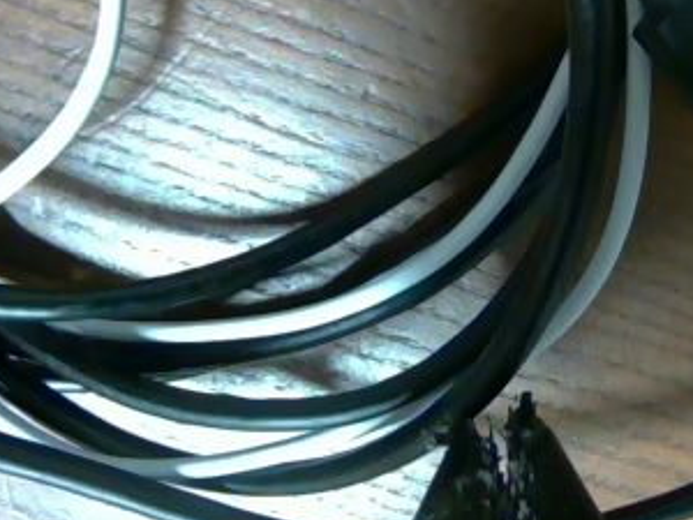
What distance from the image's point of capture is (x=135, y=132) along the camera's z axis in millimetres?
114

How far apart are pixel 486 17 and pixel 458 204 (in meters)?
0.03

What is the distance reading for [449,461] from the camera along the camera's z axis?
9.0 centimetres

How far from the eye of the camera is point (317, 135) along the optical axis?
110 millimetres

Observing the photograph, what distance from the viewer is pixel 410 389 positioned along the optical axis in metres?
0.11

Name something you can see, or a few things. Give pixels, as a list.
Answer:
- cords (213, 352)

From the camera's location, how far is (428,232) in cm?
11.3

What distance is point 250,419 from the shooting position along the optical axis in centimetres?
11.6

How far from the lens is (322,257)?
0.382 ft

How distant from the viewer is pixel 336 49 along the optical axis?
0.10m

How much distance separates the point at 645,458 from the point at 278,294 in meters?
0.07

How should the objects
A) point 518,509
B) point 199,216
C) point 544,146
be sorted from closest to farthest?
point 518,509, point 544,146, point 199,216

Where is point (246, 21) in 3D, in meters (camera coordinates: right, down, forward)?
(-0.013, -0.033, 0.106)

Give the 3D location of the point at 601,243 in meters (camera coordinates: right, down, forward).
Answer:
(0.036, -0.002, 0.103)

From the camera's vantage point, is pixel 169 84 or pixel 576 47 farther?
pixel 169 84

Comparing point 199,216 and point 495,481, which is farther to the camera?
point 199,216

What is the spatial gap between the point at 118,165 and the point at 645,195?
78 millimetres

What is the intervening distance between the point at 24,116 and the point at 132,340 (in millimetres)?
36
